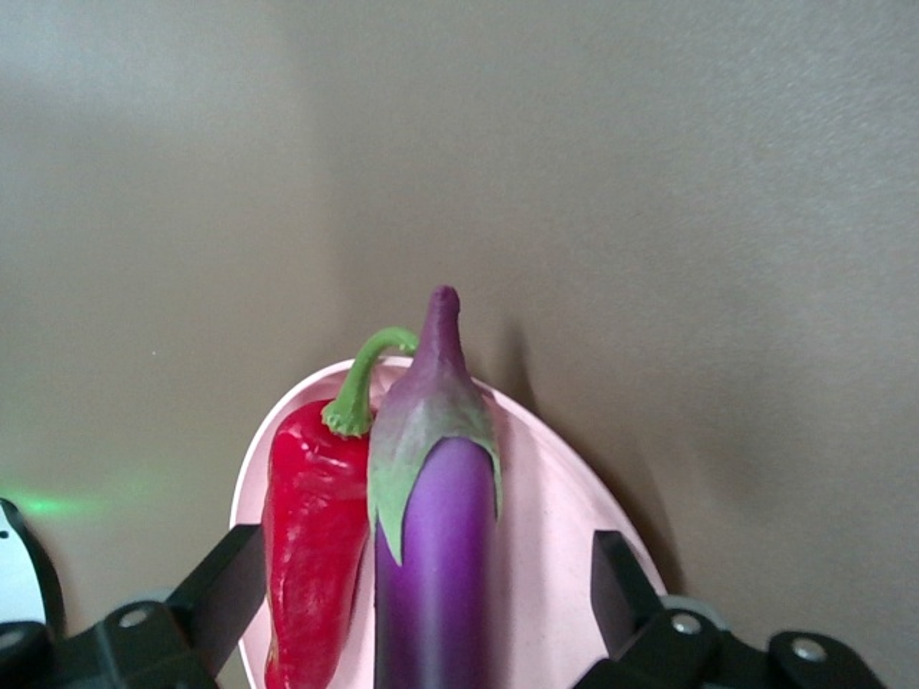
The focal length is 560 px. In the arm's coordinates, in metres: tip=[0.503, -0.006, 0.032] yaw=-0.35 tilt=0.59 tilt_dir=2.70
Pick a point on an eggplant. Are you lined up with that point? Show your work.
Eggplant: at (431, 560)
Where the gripper would land: (429, 560)
Error right in the picture ≈ 0.013 m
Error up in the picture ≈ 0.009 m
Picture right, in the arm's axes = (cos(yaw), sin(yaw)) = (cos(-0.35), sin(-0.35)) = (0.939, -0.343)
Picture up, in the arm's axes = (-sin(yaw), cos(yaw)) = (0.343, 0.939)
Move = error right * picture right + error up * picture up = 0.013 * (0.939, -0.343) + 0.009 * (0.343, 0.939) = (0.015, 0.004) m
Target = tip + move = (0.503, -0.006) + (0.015, 0.004) = (0.518, -0.002) m
Distance to move = sqrt(0.015^2 + 0.004^2) = 0.016 m
Lined up (within 0.02 m)? 0.016 < 0.02, so yes
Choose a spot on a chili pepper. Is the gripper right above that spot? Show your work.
Chili pepper: at (313, 533)
Where the gripper would land: (429, 560)
Error right in the picture ≈ -0.058 m
Error up in the picture ≈ -0.004 m
Picture right, in the arm's axes = (cos(yaw), sin(yaw)) = (cos(-0.35), sin(-0.35)) = (0.939, -0.343)
Picture up, in the arm's axes = (-sin(yaw), cos(yaw)) = (0.343, 0.939)
Move = error right * picture right + error up * picture up = -0.058 * (0.939, -0.343) + (-0.004) * (0.343, 0.939) = (-0.056, 0.016) m
Target = tip + move = (0.503, -0.006) + (-0.056, 0.016) = (0.447, 0.010) m
Distance to move = sqrt((-0.056)^2 + 0.016^2) = 0.058 m
Lined up (within 0.02 m)? 0.058 >= 0.02, so no
